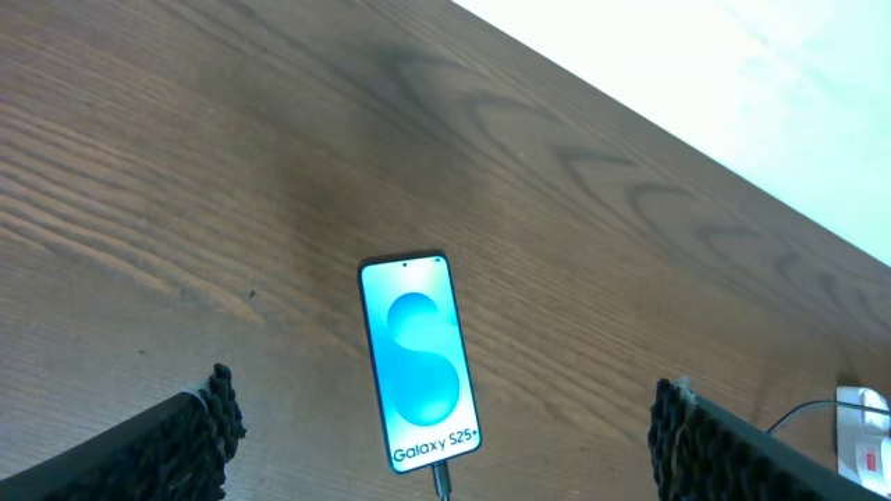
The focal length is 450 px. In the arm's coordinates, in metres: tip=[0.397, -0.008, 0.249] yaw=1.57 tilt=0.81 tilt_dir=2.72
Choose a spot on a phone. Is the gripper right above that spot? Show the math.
Phone: at (409, 305)
Going straight down, the gripper lands at: (304, 384)
Offset right in the picture: about 0.073 m
Offset up in the picture: about 0.061 m
Picture right, in the arm's axes = (cos(yaw), sin(yaw)) = (cos(1.57), sin(1.57)) = (0.001, 1.000)
Picture up, in the arm's axes = (-sin(yaw), cos(yaw)) = (-1.000, 0.001)
Move = offset right * picture right + offset up * picture up = 0.073 * (0.001, 1.000) + 0.061 * (-1.000, 0.001) = (-0.061, 0.073) m
New position = tip + move = (0.397, -0.008) + (-0.061, 0.073) = (0.336, 0.065) m
Length of the move = sqrt((-0.061)^2 + 0.073^2) = 0.095 m
Lined up (within 0.02 m)? 0.095 >= 0.02, so no
